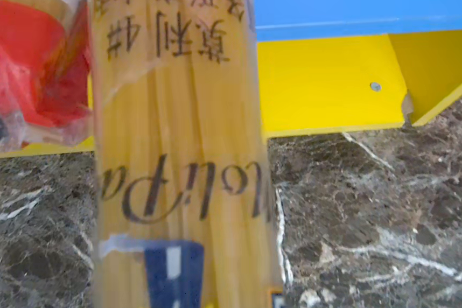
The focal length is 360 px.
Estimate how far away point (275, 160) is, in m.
0.32
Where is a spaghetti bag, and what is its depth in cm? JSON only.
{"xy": [189, 302], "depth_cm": 6.0}
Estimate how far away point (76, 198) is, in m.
0.31
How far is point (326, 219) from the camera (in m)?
0.30
